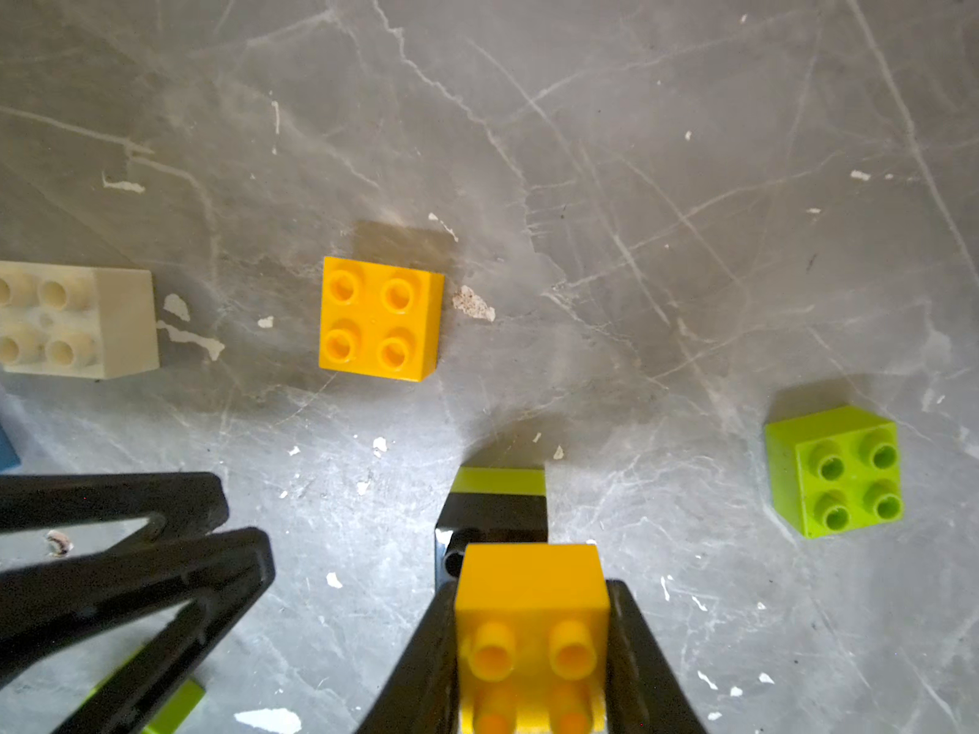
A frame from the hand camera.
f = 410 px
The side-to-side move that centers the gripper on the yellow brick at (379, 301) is 0.045 m left.
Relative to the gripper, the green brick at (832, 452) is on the right.
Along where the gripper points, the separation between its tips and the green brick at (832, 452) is 0.041 m.
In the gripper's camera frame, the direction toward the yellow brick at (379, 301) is up.
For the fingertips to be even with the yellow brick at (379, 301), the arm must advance 0.056 m.
